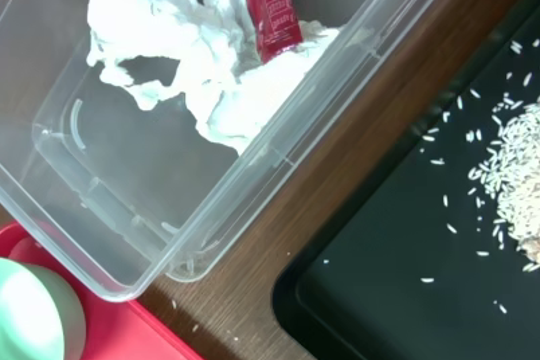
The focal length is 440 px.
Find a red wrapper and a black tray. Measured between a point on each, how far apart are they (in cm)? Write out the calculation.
Red wrapper: pixel (274, 15), depth: about 25.5 cm
Black tray: pixel (394, 329), depth: about 28.0 cm
Difference in the image plane: about 20.7 cm
Depth difference = 28.0 - 25.5 = 2.5 cm
Distance = sqrt(difference in the image plane^2 + depth difference^2) = sqrt(20.7^2 + 2.5^2) = 20.9 cm
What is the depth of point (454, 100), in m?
0.261
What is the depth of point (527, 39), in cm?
24.7
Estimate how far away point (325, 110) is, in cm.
28.5
